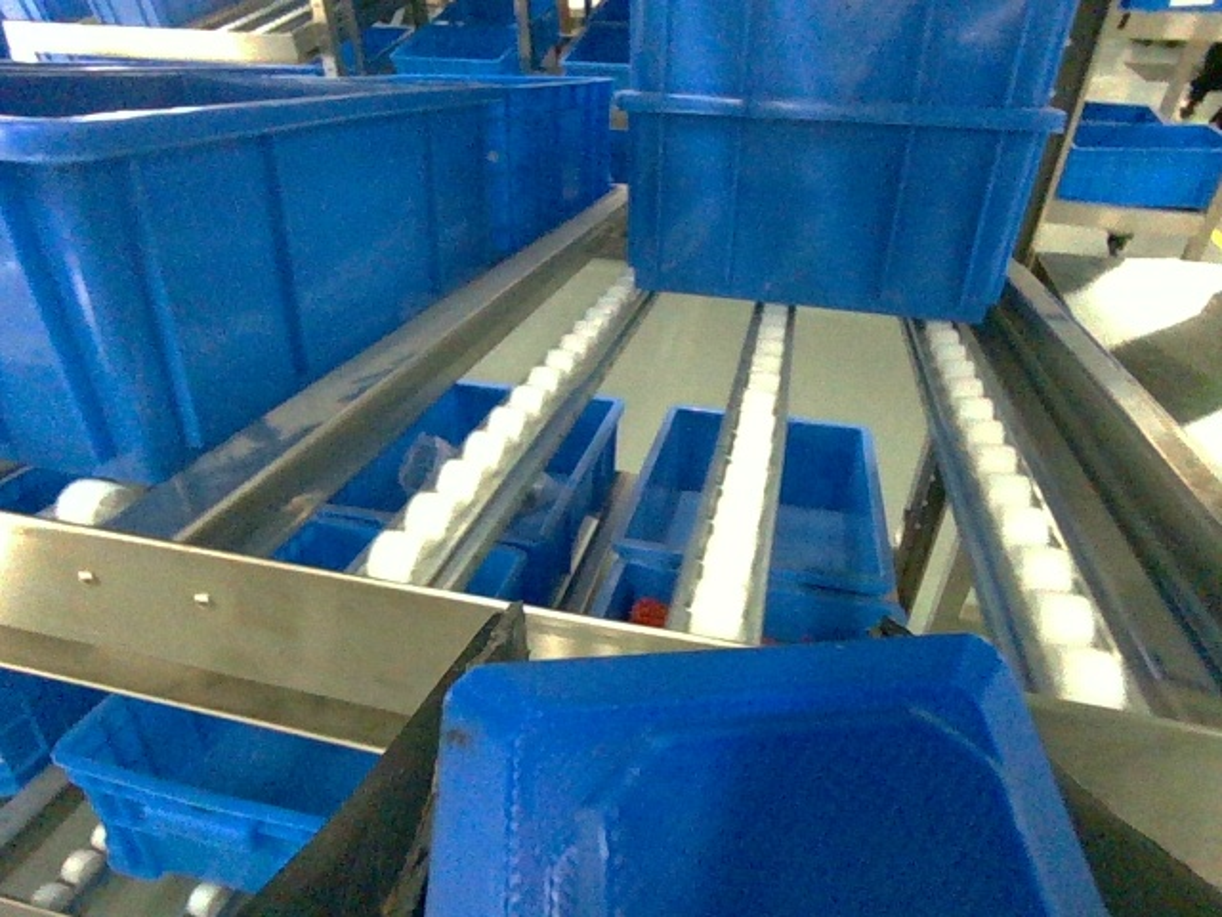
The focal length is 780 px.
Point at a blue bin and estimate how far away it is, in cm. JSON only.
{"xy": [842, 172], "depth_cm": 62.6}
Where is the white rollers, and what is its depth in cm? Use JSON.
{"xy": [737, 516], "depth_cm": 38.7}
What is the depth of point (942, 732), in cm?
6.1
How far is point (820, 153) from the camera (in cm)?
62.2
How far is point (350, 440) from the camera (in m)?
0.434
